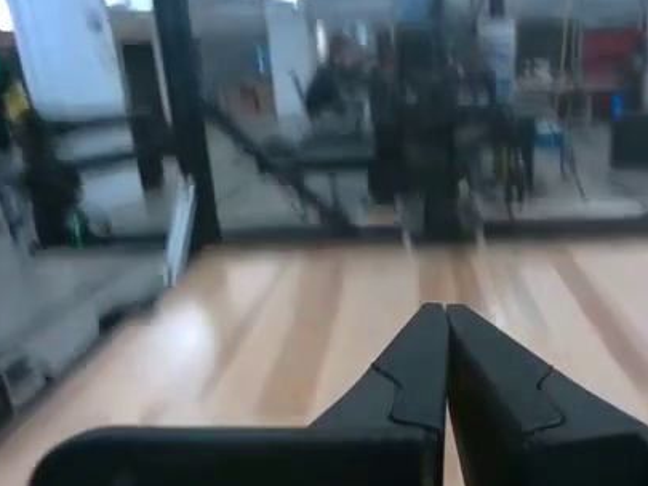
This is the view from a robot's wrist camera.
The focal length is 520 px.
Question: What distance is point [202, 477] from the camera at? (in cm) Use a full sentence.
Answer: From where the picture was taken, point [202, 477] is about 3.8 cm away.

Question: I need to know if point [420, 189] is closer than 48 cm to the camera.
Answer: No.

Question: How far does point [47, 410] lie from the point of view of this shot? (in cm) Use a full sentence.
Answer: The picture puts point [47, 410] at a depth of 46.0 cm.

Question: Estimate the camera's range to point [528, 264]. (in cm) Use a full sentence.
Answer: Seen from the camera, point [528, 264] lies at a depth of 65.7 cm.

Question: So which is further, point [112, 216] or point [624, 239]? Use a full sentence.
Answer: Between point [112, 216] and point [624, 239], the greater distance from the camera belongs to point [112, 216].

